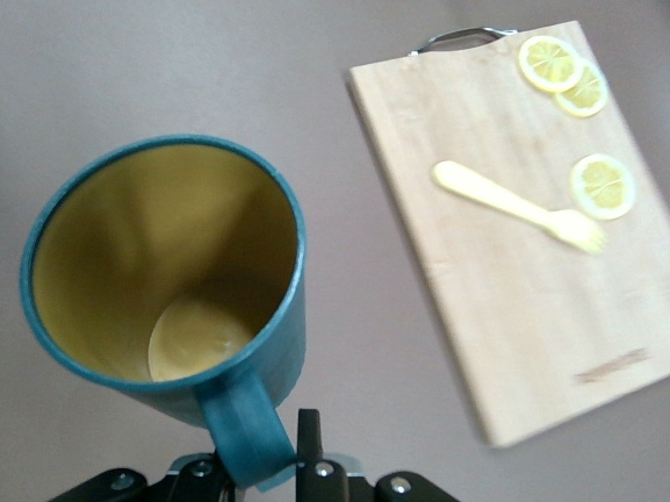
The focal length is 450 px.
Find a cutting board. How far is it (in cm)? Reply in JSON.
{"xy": [557, 329], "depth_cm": 36.3}
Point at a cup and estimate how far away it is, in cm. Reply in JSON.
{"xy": [163, 266], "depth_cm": 19.0}
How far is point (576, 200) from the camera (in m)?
0.39
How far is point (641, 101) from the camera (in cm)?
43.2
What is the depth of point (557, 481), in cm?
34.9
